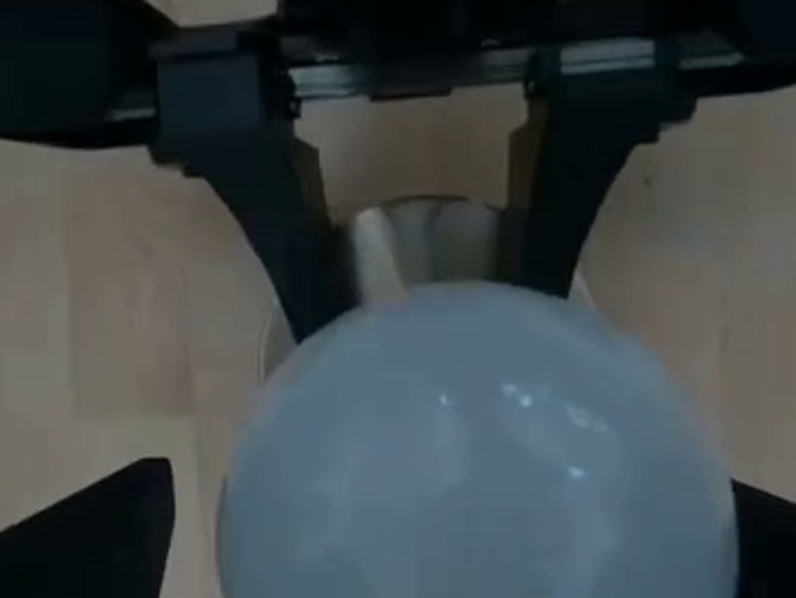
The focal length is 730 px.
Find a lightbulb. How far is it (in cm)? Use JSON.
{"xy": [480, 529], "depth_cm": 8.0}
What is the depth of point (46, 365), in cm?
25.5
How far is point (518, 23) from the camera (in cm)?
14.9
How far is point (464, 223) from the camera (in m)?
0.185
